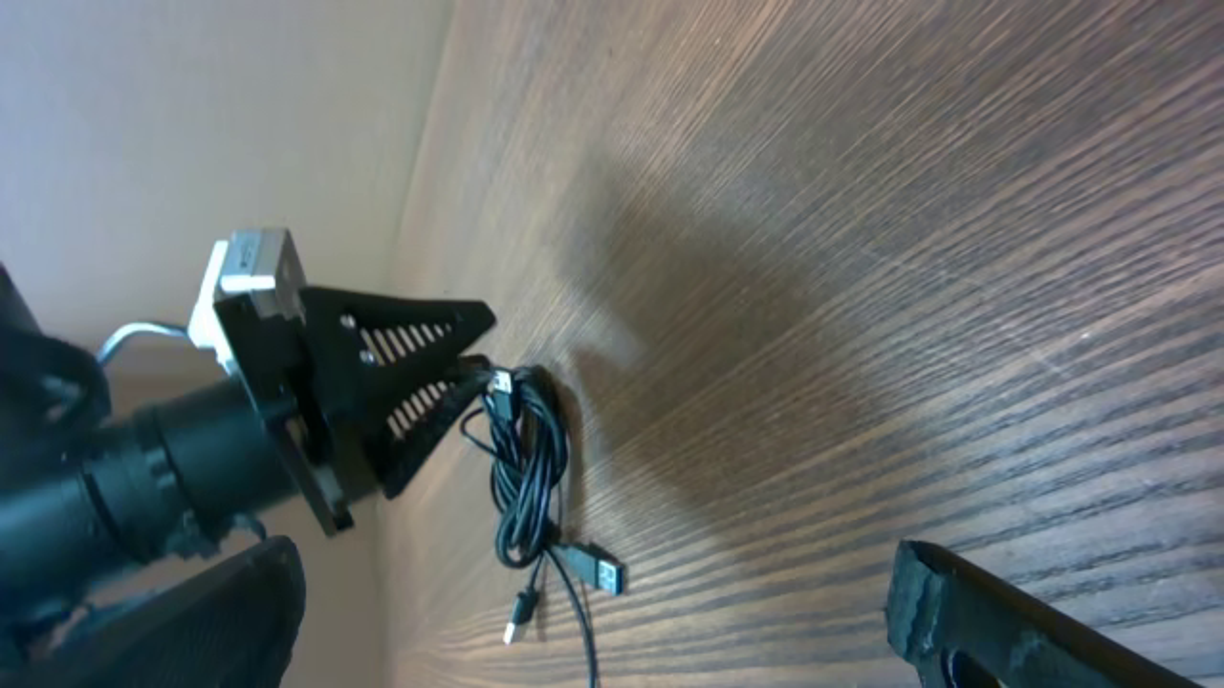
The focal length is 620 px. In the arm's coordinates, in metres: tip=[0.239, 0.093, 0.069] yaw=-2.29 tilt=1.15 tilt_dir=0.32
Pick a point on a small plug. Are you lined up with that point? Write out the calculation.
Small plug: at (524, 602)
Going straight down, the gripper lands at: (947, 515)
Gap right in the image ≈ -0.253 m
Gap up in the image ≈ -0.101 m
Image right, in the arm's axes = (cos(yaw), sin(yaw)) = (cos(-2.29), sin(-2.29)) = (-0.659, -0.752)
Image up, in the arm's axes = (-sin(yaw), cos(yaw)) = (0.752, -0.659)
Move = gap right × image right + gap up × image up = -0.253 × (-0.659, -0.752) + (-0.101) × (0.752, -0.659) = (0.091, 0.257) m
New position = tip + move = (0.239, 0.093) + (0.091, 0.257) = (0.330, 0.350) m
Distance to move = √(0.091² + 0.257²) = 0.273 m
Lined up (within 0.02 m)? 0.273 ≥ 0.02, so no
